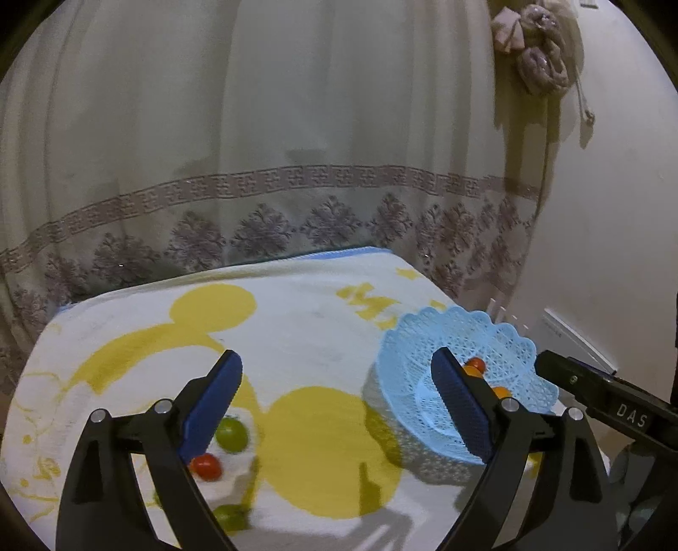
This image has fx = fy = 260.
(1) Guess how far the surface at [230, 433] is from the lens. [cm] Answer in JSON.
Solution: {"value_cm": 19.6}
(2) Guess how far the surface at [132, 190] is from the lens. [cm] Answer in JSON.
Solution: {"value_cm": 35.3}
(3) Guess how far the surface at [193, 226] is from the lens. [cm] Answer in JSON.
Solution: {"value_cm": 47.2}
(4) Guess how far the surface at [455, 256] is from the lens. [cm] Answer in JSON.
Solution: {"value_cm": 65.9}
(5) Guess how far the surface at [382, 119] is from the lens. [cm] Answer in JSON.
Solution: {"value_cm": 49.7}
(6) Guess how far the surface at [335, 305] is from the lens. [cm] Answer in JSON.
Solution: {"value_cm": 39.5}
